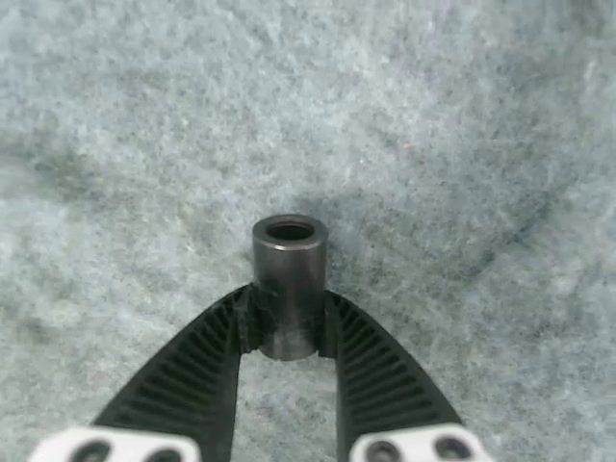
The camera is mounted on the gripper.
**Can you measure pixel <282, 414> to the dark sleeve at pixel <288, 269>? Reply in plain English.**
roughly 5.6 centimeters

**Can you measure pixel <139, 86> to pixel <391, 358>? Reply in plain English.**
roughly 9.6 centimeters

**Can you measure pixel <96, 227> to pixel <403, 366>? Reply in plain English.**
roughly 9.1 centimeters

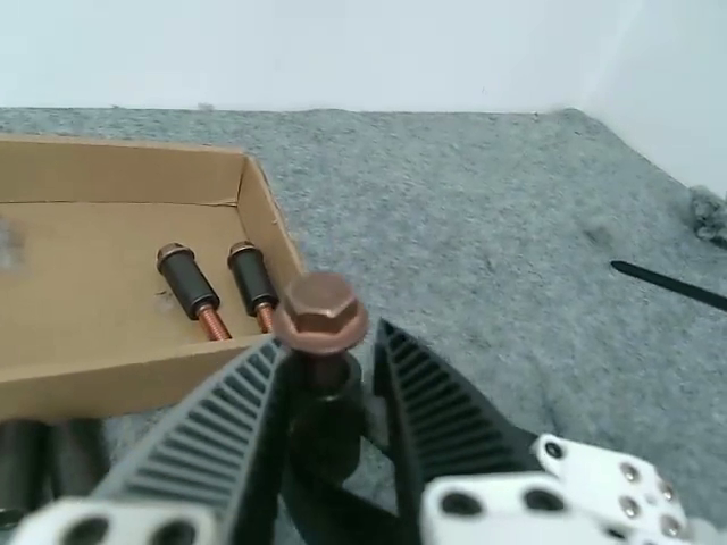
**Can you measure pixel <366, 95> to the black sleeve at pixel <327, 414>? Reply in plain English.**
roughly 43.4 centimeters

**Can you measure pixel <534, 485> to the copper bolt at pixel <320, 312>? Reply in plain English.**
roughly 5.0 centimeters

**Can you measure pixel <487, 337> to pixel <666, 106>? Reply in plain English.**
roughly 45.0 centimeters

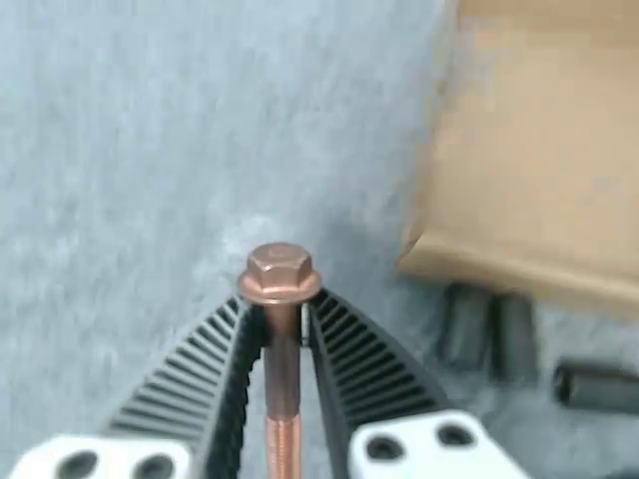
**Can you measure pixel <194, 225> to the copper bolt at pixel <280, 276>? Reply in plain English.**
roughly 10.8 centimeters

**Can you measure pixel <178, 417> to pixel <370, 28>? Reply in plain English.**
roughly 22.0 centimeters

**Can you measure pixel <555, 387> to pixel <602, 40>? Reply in plain English.**
roughly 17.4 centimeters

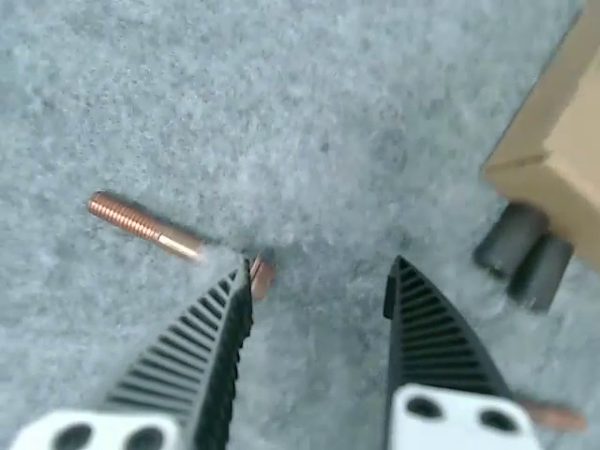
**Can you measure pixel <309, 129> to pixel <157, 157>? Reply in plain English.**
roughly 6.3 centimeters

**Can you measure the open brown cardboard box at pixel <553, 141> to the grey felt worktop at pixel <309, 112>? Reply in plain English.**
roughly 9.4 centimeters

**Can you measure the slim copper-coloured threaded bolt at pixel <145, 226> to pixel <67, 302>? Reply in plain English.**
roughly 4.0 centimeters

